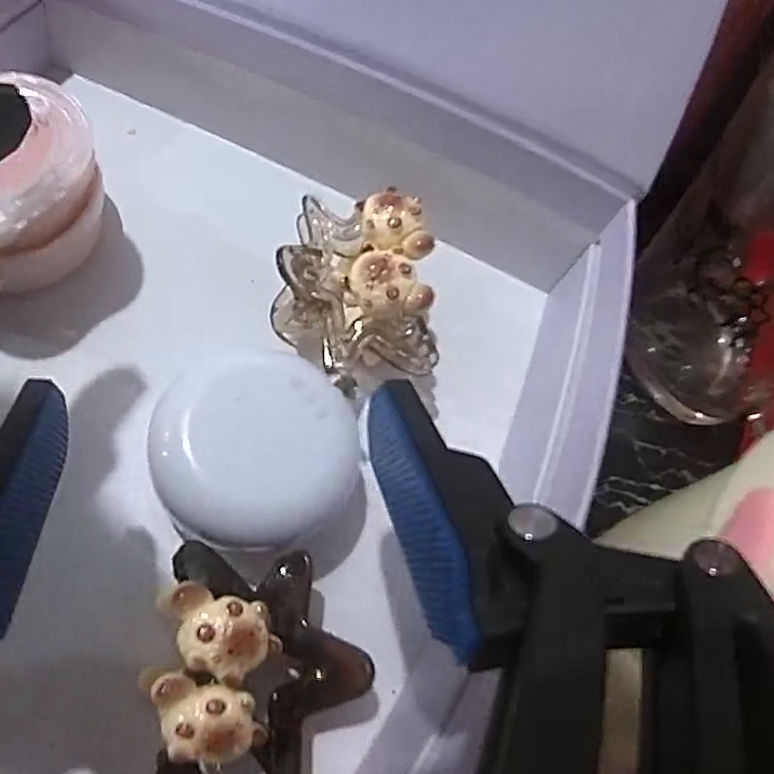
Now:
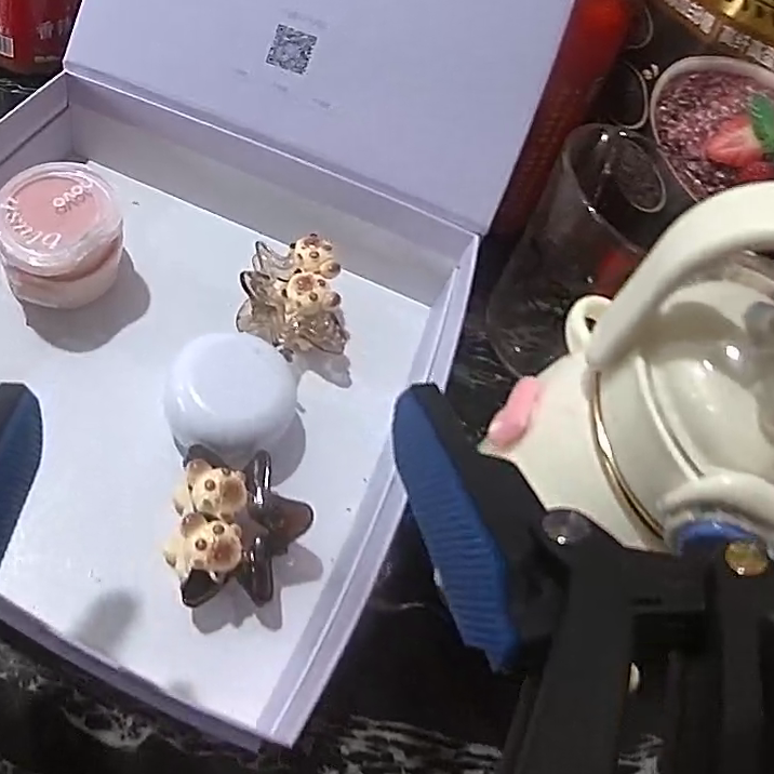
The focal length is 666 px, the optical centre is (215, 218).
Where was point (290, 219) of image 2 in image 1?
[355, 160]
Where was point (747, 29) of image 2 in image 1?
out of view
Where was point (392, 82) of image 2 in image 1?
out of view
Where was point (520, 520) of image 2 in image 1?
on the gripper
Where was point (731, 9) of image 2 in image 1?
out of view
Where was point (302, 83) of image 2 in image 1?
out of view
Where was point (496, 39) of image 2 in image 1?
out of view
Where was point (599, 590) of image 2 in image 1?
on the gripper
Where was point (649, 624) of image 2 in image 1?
on the gripper
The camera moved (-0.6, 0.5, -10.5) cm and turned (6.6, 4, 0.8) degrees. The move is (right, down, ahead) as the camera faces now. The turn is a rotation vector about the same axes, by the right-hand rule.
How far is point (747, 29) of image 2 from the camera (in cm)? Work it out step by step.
Match in image 1: out of view, so can't triangulate
Depth by eye ≈ 21.4 cm
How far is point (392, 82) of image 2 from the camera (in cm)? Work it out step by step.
Match in image 1: out of view, so can't triangulate
Depth by eye ≈ 28.0 cm
